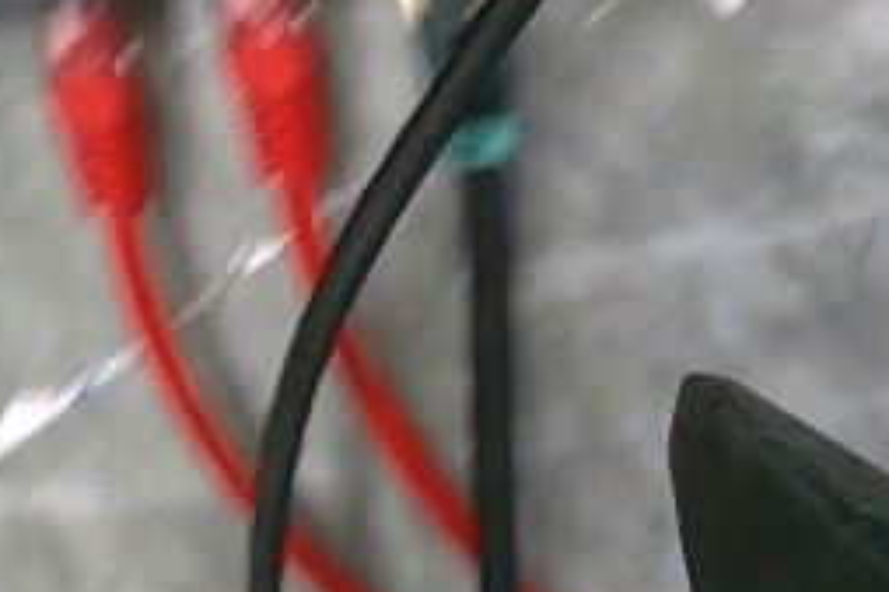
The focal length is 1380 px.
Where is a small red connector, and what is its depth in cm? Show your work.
Position in the image: (96, 96)
Edge pixels: (55, 115), (145, 102)
Size in pixels = sqrt((145 - 55)**2 + (115 - 102)**2) = 91 px
Actual size ~ 1.4 cm
Depth = focal length * actual size / size in pixels = 1380 * 1.4 / 91 = 21.2 cm
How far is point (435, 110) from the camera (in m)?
0.182
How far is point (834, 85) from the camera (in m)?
0.197
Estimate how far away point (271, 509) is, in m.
0.215
